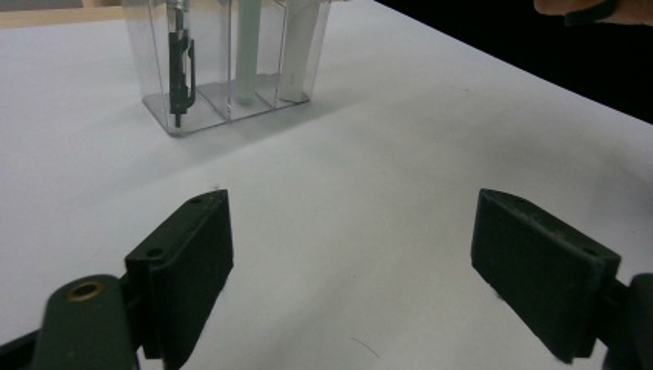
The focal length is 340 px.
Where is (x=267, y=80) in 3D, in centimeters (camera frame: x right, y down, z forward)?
(-4.4, -7.8, 24.8)

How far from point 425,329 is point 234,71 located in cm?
19.3

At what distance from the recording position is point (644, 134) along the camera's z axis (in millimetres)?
394

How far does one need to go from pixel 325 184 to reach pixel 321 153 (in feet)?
0.11

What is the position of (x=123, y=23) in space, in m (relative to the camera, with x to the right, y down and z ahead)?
(-0.209, -0.167, 0.343)

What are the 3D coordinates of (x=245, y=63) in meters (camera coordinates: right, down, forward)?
(-0.055, -0.082, 0.227)

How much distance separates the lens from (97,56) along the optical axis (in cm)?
28.7

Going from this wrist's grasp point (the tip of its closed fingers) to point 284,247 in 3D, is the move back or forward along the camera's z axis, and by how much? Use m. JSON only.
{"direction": "forward", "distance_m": 0.068}

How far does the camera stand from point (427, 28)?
1.758ft

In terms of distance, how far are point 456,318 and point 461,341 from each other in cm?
1.2

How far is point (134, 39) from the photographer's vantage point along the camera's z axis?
0.693 ft

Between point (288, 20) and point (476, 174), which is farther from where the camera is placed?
point (476, 174)

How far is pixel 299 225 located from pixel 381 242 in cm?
4.9

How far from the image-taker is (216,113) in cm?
23.7

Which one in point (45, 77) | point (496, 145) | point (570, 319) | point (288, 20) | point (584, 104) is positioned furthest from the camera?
point (584, 104)

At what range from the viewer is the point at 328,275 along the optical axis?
17.4 cm

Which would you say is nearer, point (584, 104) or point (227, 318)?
point (227, 318)

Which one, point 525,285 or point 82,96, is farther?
point 82,96

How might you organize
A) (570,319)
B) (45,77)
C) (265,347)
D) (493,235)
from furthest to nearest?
(45,77) → (265,347) → (493,235) → (570,319)

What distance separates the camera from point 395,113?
31.4cm

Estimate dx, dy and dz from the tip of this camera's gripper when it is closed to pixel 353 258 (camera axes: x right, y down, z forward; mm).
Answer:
(5, 33, 72)

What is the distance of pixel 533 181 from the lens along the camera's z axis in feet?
0.91

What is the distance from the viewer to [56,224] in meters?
0.16

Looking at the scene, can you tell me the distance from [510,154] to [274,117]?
0.21 m

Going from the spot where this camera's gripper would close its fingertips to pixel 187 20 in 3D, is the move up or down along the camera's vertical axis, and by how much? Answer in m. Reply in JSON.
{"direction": "up", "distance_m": 0.098}

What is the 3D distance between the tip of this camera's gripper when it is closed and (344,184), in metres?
0.12

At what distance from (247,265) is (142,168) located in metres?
0.09
